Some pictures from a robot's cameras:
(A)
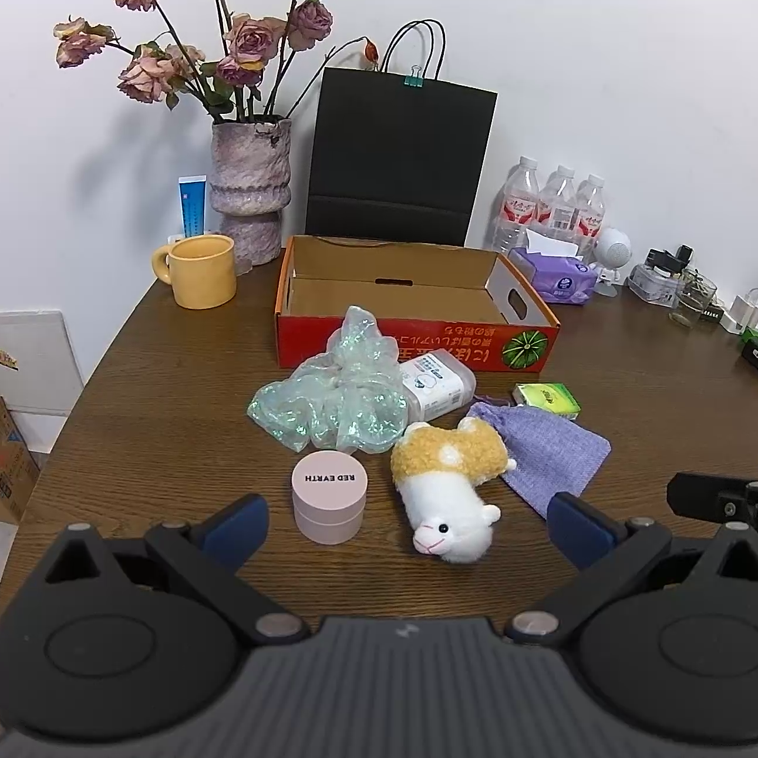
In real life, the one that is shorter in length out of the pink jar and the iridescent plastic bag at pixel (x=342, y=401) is the pink jar.
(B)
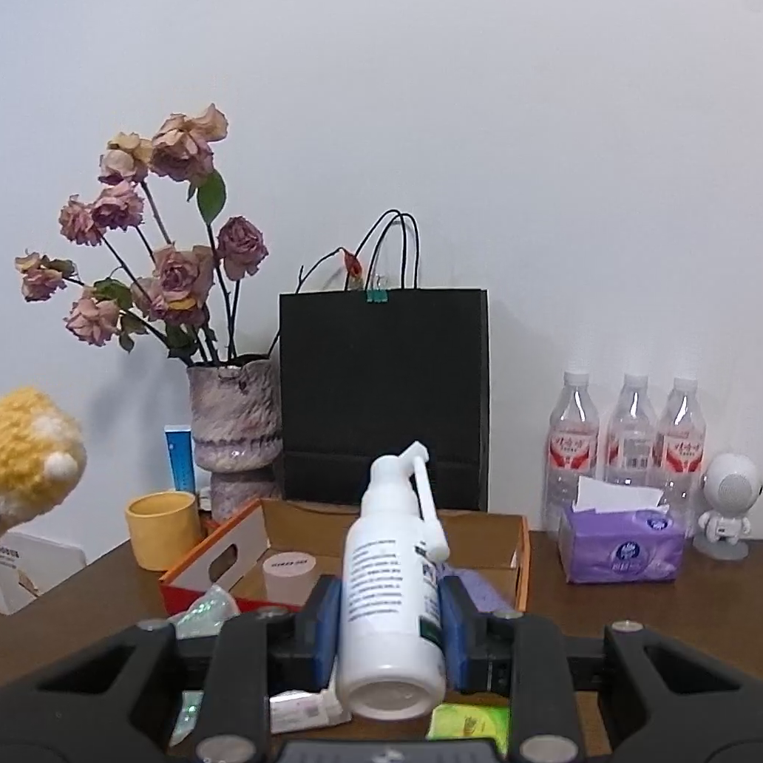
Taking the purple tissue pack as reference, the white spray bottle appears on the left side in the photo.
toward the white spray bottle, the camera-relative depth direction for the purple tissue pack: closer
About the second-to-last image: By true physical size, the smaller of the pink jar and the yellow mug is the pink jar.
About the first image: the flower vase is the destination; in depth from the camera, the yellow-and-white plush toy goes farther
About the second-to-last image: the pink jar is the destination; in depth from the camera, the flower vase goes closer
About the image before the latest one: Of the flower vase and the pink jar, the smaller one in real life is the pink jar.
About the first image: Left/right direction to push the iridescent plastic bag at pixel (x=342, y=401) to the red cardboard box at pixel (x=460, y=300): right.
